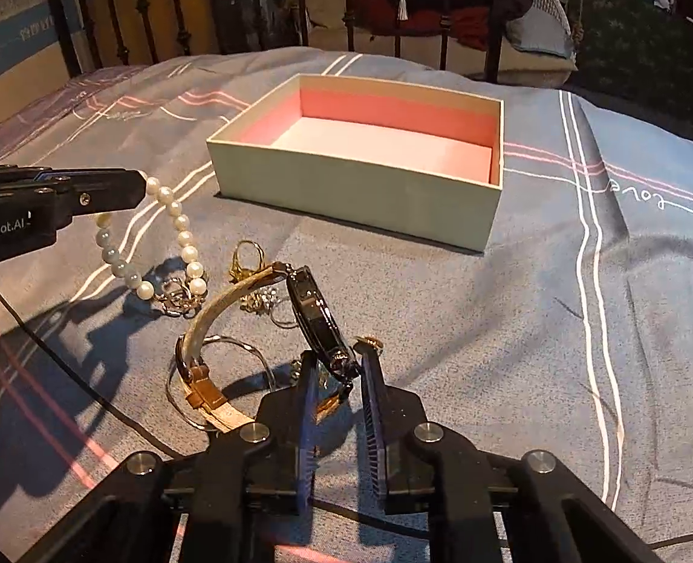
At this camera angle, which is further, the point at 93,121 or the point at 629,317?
the point at 93,121

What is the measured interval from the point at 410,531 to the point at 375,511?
15 millimetres

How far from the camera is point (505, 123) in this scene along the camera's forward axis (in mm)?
339

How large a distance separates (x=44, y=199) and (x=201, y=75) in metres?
0.477

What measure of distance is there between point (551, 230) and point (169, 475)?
25.8 centimetres

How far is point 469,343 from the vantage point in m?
0.171

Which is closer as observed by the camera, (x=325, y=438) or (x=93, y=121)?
(x=325, y=438)

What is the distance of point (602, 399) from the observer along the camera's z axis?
0.143 m

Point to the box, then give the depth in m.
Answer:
(357, 189), 0.223 m

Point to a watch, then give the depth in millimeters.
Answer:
[317,316], 105 millimeters

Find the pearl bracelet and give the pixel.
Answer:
(184, 237)

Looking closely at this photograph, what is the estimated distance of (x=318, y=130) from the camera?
13.26 inches

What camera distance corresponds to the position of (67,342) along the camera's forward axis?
0.549 feet

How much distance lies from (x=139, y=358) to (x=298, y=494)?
0.446ft

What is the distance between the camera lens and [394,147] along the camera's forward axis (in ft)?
1.025

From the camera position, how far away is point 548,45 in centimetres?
102.9

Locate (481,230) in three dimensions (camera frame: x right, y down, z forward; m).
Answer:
(0.080, -0.030, 0.211)

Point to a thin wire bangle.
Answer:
(242, 352)

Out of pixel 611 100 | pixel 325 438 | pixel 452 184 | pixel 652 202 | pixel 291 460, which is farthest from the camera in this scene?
pixel 611 100

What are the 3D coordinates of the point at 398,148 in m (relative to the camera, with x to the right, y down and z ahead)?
(0.046, -0.116, 0.310)

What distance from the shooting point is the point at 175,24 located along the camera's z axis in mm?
740
